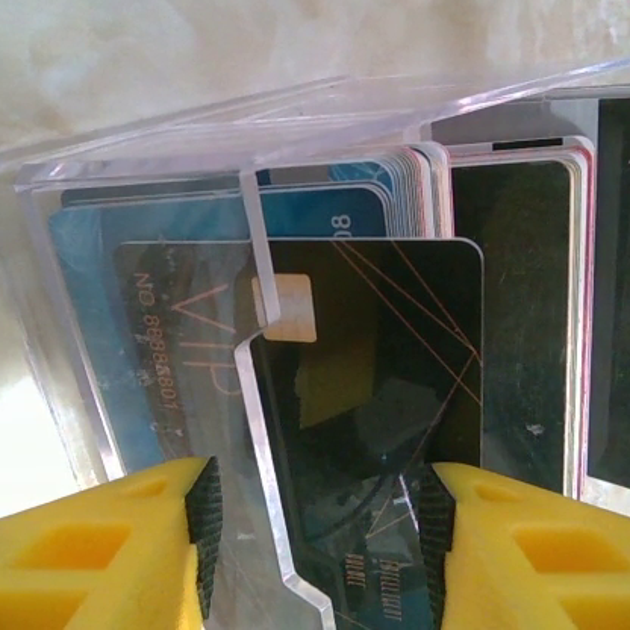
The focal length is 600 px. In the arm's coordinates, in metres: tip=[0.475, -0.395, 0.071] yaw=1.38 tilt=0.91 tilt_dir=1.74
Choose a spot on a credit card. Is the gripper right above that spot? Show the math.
Credit card: at (373, 402)
Spot straight below the gripper: (322, 489)
Offset right in the image: about 0.002 m
Offset up in the image: about 0.017 m
Image right, in the arm's axes = (cos(yaw), sin(yaw)) = (cos(1.38), sin(1.38)) = (0.190, 0.982)
Image up, in the arm's axes = (-sin(yaw), cos(yaw)) = (-0.982, 0.190)
Move = offset right * image right + offset up * image up = 0.002 * (0.190, 0.982) + 0.017 * (-0.982, 0.190) = (-0.016, 0.005) m
New position = tip + move = (0.475, -0.395) + (-0.016, 0.005) = (0.459, -0.390) m
Distance to move = sqrt((-0.016)^2 + 0.005^2) = 0.017 m
Lined up (within 0.02 m)? 0.017 < 0.02, so yes
